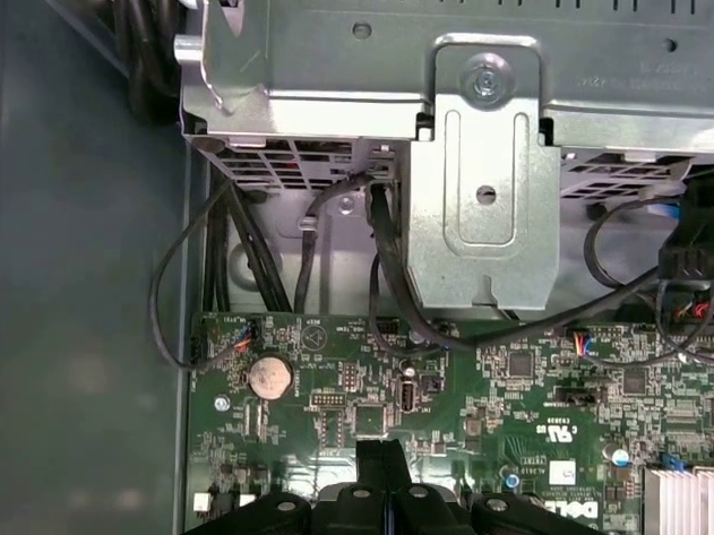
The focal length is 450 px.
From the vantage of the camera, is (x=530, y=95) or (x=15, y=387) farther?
(x=530, y=95)

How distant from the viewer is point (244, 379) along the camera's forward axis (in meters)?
0.21

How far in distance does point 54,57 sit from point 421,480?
0.713 feet

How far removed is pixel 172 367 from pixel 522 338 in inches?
6.46

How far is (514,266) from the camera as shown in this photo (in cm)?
14.1

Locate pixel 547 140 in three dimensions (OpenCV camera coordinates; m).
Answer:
(0.062, -0.042, 0.147)

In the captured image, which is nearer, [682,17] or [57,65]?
[57,65]

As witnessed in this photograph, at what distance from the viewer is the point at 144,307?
6.72 inches

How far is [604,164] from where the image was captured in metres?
0.16

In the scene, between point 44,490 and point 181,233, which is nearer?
point 44,490

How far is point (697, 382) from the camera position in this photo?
224 mm

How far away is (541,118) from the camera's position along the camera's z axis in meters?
0.15

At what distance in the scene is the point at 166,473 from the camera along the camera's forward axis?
0.652 feet

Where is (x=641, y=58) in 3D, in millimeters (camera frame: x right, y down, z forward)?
(91, -67, 144)

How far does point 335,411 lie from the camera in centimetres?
21.9

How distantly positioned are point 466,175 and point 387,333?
0.329 feet

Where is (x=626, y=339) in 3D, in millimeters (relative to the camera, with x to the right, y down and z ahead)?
(135, 36, 224)

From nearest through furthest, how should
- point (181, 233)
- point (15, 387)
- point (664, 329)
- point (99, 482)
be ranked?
point (15, 387), point (99, 482), point (181, 233), point (664, 329)

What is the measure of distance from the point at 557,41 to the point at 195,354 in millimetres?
193

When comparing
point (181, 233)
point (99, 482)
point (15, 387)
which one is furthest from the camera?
point (181, 233)

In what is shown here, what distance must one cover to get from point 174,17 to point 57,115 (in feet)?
0.15

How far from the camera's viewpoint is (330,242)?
235 mm

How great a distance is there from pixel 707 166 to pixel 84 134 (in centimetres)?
21.2
